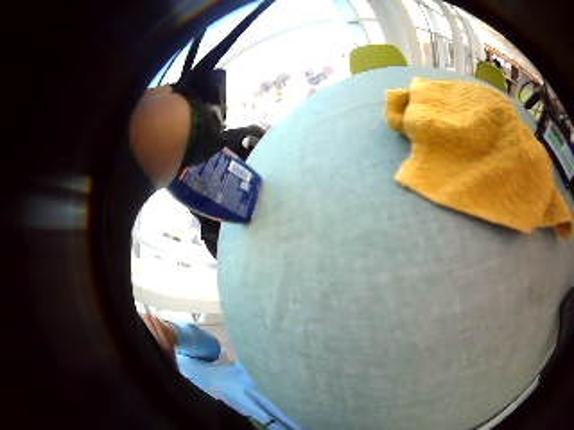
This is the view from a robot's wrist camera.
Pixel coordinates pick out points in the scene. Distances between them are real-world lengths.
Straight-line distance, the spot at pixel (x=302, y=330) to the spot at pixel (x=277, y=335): 5.0 centimetres.
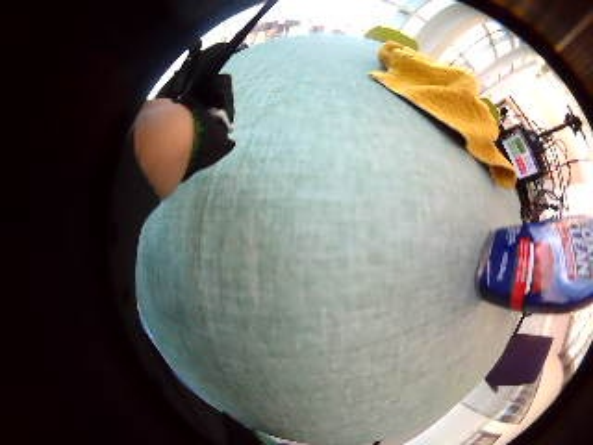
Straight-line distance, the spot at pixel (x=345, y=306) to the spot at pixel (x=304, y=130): 11.1 centimetres.
